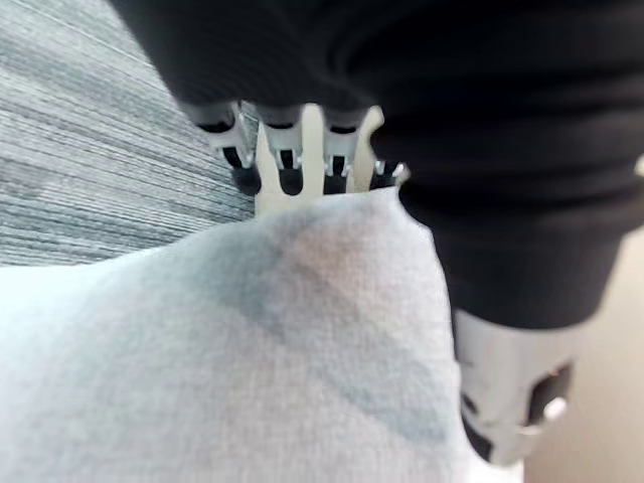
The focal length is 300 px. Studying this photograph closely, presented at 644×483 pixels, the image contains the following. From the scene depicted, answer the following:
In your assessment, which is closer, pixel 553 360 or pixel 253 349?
pixel 553 360

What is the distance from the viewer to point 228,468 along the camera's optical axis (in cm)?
8.5

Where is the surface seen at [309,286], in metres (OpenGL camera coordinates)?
(-0.008, -0.013, -0.113)

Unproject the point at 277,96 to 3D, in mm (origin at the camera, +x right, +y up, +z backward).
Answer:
(-14, 41, -80)

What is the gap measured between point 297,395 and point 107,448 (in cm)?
5.6

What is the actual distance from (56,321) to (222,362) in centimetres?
7.7

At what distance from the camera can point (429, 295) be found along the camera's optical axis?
112mm

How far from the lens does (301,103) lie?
0.086 metres

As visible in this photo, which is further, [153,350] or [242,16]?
[153,350]

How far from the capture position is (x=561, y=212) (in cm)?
4.8

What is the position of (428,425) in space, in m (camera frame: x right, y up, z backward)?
(0.030, -0.052, -0.092)

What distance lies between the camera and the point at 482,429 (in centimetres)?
7.9

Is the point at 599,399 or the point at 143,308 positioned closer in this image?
the point at 143,308

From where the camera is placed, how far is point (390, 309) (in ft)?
0.354

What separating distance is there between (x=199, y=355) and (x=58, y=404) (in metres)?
0.045

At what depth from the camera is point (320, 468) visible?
0.282 feet

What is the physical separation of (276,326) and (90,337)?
0.070m

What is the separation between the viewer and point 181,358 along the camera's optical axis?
0.327 ft

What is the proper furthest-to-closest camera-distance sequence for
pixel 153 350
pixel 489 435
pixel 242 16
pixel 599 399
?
pixel 599 399
pixel 153 350
pixel 489 435
pixel 242 16

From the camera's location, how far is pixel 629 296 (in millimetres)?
145

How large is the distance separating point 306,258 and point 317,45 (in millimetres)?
75

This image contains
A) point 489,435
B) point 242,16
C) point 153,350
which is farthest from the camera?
point 153,350

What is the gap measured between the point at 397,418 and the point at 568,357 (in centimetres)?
5.0
